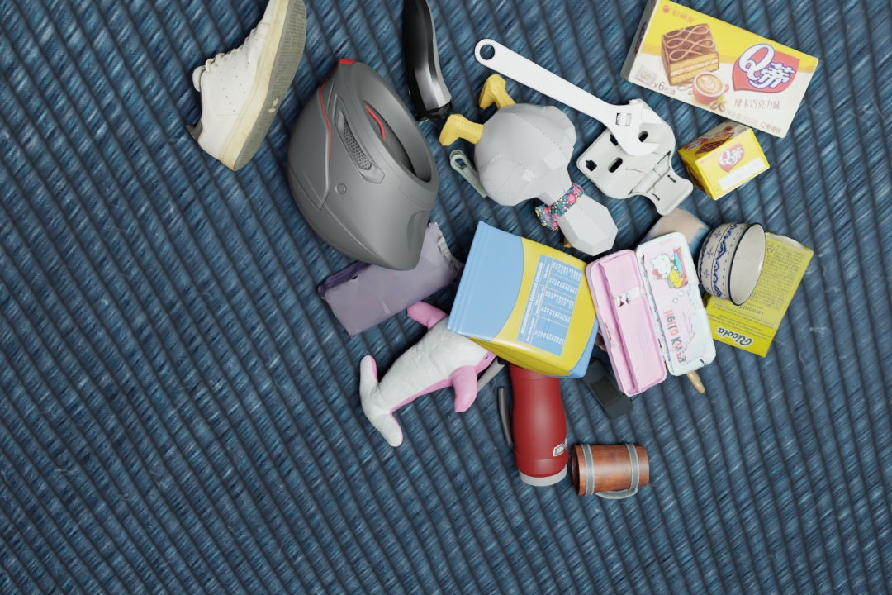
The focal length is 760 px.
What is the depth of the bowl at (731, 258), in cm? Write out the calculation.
Edges: (734, 221), (734, 304)
Actual size ≈ 11.4 cm
Size in pixels = 304 − 221 = 83 px
Distance = focal length × actual size ÷ size in pixels = 760 × 11.4 ÷ 83 = 104.4 cm
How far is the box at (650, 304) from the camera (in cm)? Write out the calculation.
Edges: (659, 236), (702, 392)
Actual size ≈ 22.4 cm
Size in pixels = √((702 − 659)² + (392 − 236)²) = 162 px
Distance = focal length × actual size ÷ size in pixels = 760 × 22.4 ÷ 162 = 105.1 cm
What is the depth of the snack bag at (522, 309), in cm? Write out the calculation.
Edges: (460, 279), (597, 330)
Actual size ≈ 19.9 cm
Size in pixels = √((597 − 460)² + (330 − 279)²) = 146 px
Distance = focal length × actual size ÷ size in pixels = 760 × 19.9 ÷ 146 = 103.6 cm
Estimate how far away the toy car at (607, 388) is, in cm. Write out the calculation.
Edges: (589, 362), (628, 412)
Actual size ≈ 9.8 cm
Size in pixels = √((628 − 589)² + (412 − 362)²) = 63 px
Distance = focal length × actual size ÷ size in pixels = 760 × 9.8 ÷ 63 = 118.2 cm
